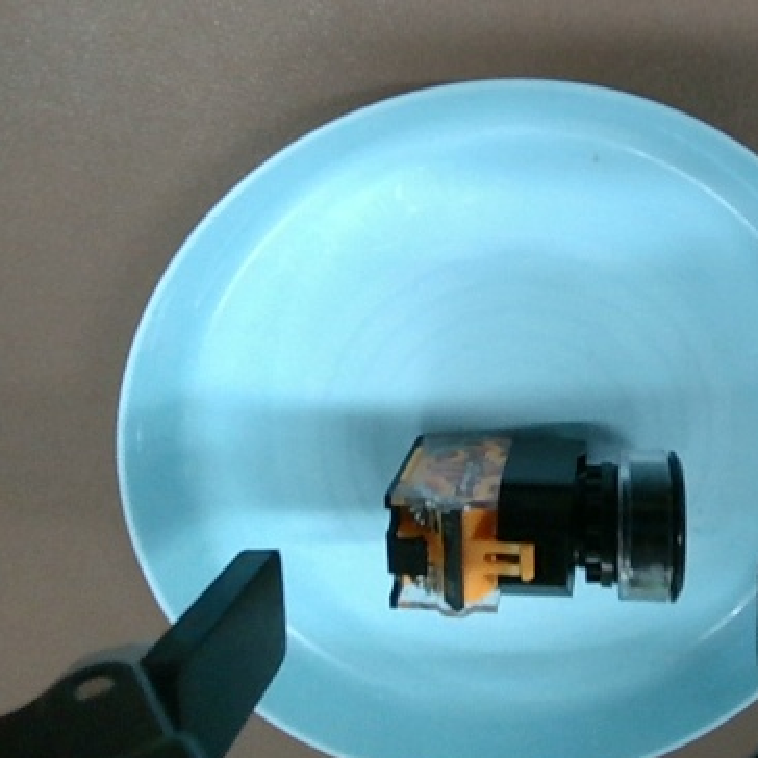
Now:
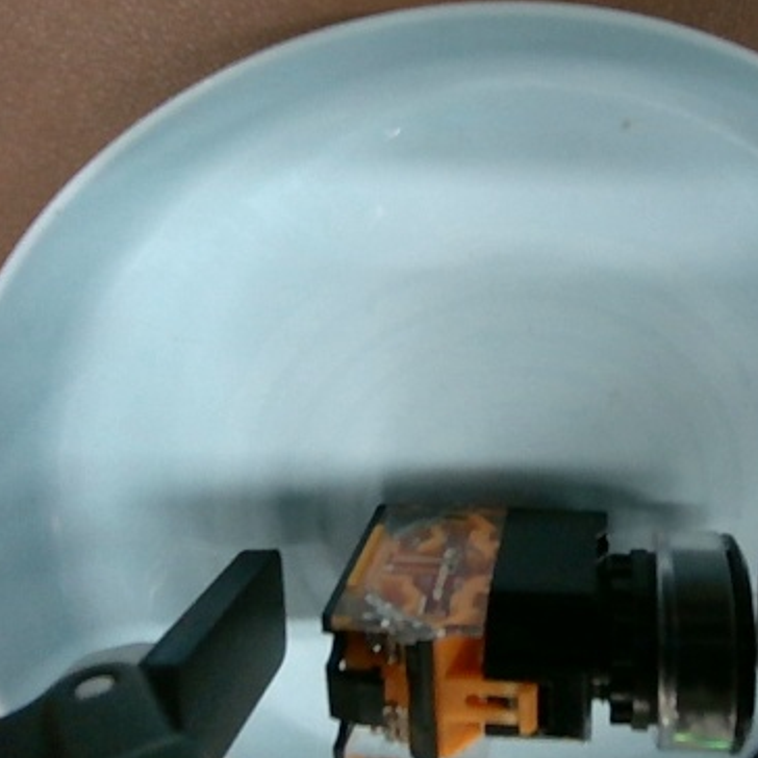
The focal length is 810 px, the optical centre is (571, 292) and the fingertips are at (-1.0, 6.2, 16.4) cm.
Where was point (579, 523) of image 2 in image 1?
[565, 448]
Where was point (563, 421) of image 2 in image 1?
[552, 373]
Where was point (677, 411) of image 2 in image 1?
[636, 365]
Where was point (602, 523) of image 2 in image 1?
[582, 447]
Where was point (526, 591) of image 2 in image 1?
[526, 484]
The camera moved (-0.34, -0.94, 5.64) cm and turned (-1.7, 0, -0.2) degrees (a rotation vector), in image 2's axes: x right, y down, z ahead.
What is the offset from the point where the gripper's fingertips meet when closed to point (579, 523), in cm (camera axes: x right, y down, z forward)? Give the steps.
Match in image 1: (565, 448)
Lens distortion: small
Without the rotation = (565, 448) rotated by (1.7, 0, 0.2) degrees = (565, 423)
Disparity in y = 423 - 523 = -100 px
Pixels from centre = 423 - 292 = 131 px
Depth = (focal length × move down - pixels from centre × move ahead) / disparity = (810 × (-0.94) - 131 × 5.64) / (-100) = (-761.4 - 738.84) / (-100) = -1500.24 / (-100) = 15.0 cm
Right of the camera = (x - centre x) × depth / focal length = (579 - 571) × 15.0 / 810 = 0.1 cm
Down from the camera = (y - centre y) × depth / focal length = (523 - 292) × 15.0 / 810 = 4.3 cm
Offset = (right, down, depth) - fingertips = (0.1, 4.3, 15.0) - (-1.0, 6.2, 16.4) = (1.1, -1.9, -1.4) cm
Between the fingers? no
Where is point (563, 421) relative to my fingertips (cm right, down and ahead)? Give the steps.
Match in image 1: (552, 373)
Lens distortion: small
Without the rotation = (552, 373) rotated by (1.7, 0, 0.2) degrees = (552, 349)
Disparity in y = 349 - 421 = -72 px
Pixels from centre = 349 - 292 = 57 px
Depth = (focal length × move down - pixels from centre × move ahead) / disparity = (810 × (-0.94) - 57 × 5.64) / (-72) = (-761.4 - 321.48) / (-72) = -1082.88 / (-72) = 15.0 cm
Right of the camera = (x - centre x) × depth / focal length = (563 - 571) × 15.0 / 810 = -0.1 cm
Down from the camera = (y - centre y) × depth / focal length = (421 - 292) × 15.0 / 810 = 2.4 cm
Offset = (right, down, depth) - fingertips = (-0.1, 2.4, 15.0) - (-1.0, 6.2, 16.4) = (0.9, -3.8, -1.4) cm
Between the fingers? no
